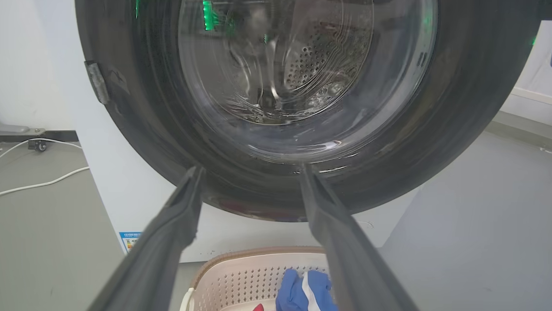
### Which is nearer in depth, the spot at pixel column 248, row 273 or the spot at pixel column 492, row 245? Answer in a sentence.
Pretty sure it's the spot at pixel column 248, row 273.

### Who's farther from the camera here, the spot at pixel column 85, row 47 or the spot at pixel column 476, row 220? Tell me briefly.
Probably the spot at pixel column 476, row 220.

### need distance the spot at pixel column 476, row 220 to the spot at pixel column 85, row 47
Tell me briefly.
About 41.4 inches, straight-line.

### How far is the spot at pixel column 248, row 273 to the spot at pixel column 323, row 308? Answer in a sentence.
It comes to 5.8 inches.

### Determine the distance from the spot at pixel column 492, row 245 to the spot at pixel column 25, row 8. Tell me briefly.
Straight line: 60.6 inches.

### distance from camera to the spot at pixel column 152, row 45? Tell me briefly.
Somewhere near 10.4 inches.

